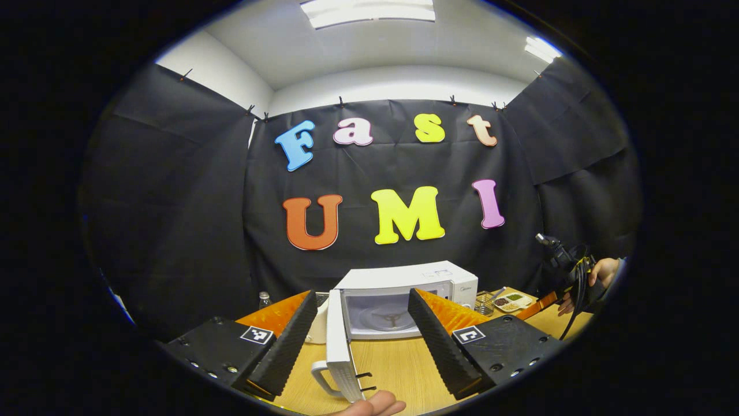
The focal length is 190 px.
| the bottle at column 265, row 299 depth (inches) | 16.4 |
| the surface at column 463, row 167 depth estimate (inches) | 33.9 |
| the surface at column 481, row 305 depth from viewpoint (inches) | 20.5 |
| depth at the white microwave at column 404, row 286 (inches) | 16.8 |
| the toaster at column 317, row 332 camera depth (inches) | 15.8 |
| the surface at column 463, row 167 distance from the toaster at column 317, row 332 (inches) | 40.7 |
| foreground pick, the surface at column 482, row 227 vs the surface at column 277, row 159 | surface at column 482, row 227 |
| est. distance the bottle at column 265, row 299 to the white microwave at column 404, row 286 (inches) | 15.6 |
